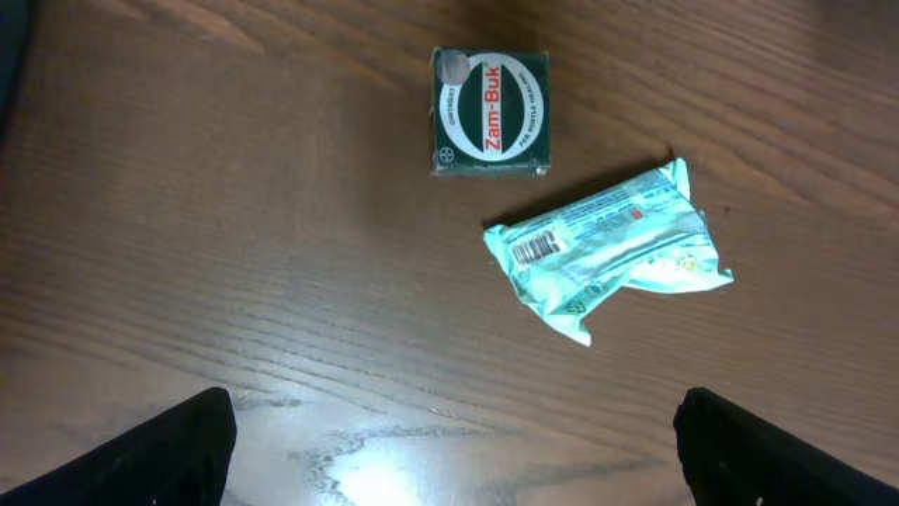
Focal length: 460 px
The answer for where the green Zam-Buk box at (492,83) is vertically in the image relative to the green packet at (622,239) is up.
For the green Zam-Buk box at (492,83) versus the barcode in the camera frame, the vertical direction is up.
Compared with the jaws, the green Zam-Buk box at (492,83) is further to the right in the image.
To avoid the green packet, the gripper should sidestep left.
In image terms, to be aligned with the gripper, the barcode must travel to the left.
